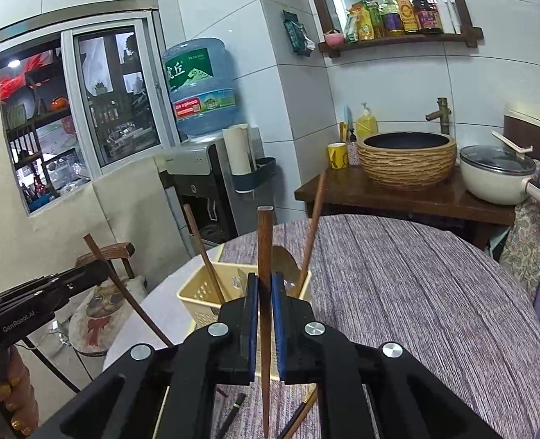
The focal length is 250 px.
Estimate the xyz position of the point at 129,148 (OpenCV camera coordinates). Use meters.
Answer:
(-0.619, -0.314, 0.961)

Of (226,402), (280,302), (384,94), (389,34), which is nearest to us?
(280,302)

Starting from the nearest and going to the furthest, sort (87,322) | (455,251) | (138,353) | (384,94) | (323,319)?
(138,353)
(323,319)
(455,251)
(87,322)
(384,94)

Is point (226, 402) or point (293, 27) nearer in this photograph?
point (226, 402)

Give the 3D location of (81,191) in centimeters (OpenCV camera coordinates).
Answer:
(-72.5, -10.5, 76.9)

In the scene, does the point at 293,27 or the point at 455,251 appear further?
the point at 293,27

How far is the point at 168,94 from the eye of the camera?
1006 millimetres

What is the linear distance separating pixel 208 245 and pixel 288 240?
57.5 cm

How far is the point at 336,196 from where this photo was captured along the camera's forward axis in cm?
83.9

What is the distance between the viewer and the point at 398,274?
425 mm

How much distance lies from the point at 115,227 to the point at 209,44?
0.807 m

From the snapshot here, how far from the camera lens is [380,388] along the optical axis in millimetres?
57

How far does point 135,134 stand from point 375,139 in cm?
103.3

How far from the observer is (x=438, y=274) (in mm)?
392

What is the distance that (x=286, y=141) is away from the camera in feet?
3.092

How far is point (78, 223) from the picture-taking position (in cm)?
77.0

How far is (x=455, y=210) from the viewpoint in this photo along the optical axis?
581mm

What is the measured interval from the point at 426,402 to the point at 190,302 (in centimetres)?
25.1

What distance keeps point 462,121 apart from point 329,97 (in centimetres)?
64.0

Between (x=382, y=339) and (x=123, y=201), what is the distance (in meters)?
1.007

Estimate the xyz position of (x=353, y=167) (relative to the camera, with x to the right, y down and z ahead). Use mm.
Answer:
(369, -226, 1057)

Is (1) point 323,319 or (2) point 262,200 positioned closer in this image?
(1) point 323,319

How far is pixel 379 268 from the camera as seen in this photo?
0.455 metres
